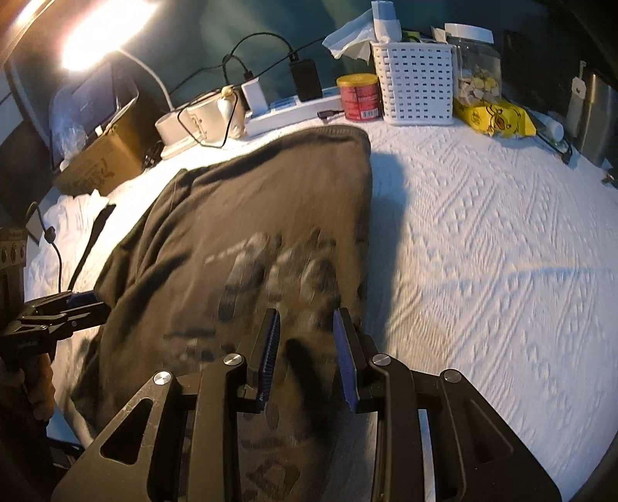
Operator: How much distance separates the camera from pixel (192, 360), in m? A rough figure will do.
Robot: 0.13
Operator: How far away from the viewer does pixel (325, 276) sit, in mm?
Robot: 144
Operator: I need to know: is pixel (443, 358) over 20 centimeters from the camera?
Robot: no
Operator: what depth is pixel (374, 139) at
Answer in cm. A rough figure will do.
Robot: 25
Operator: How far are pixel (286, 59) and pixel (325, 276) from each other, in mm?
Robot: 339
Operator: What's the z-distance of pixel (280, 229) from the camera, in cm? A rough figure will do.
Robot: 17
